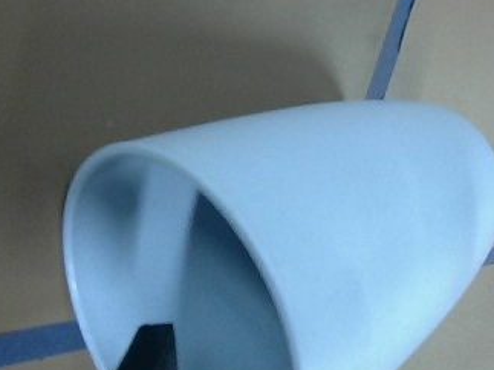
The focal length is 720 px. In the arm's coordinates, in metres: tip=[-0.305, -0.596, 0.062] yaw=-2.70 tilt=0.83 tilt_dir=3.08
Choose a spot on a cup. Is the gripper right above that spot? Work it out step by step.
Cup: at (305, 240)
Spot straight below the gripper: (363, 341)
Gap right in the picture ≈ -0.013 m
Gap up in the picture ≈ 0.035 m
Picture right, in the arm's axes = (cos(yaw), sin(yaw)) = (cos(-2.70), sin(-2.70)) = (-0.904, -0.427)
Picture up, in the arm's axes = (-sin(yaw), cos(yaw)) = (0.427, -0.904)
Move = gap right × picture right + gap up × picture up = -0.013 × (-0.904, -0.427) + 0.035 × (0.427, -0.904) = (0.027, -0.026) m
Target = tip + move = (-0.305, -0.596) + (0.027, -0.026) = (-0.278, -0.622) m
Length of the move = √(0.027² + (-0.026)²) = 0.037 m
Lined up (within 0.02 m)? 0.037 ≥ 0.02, so no
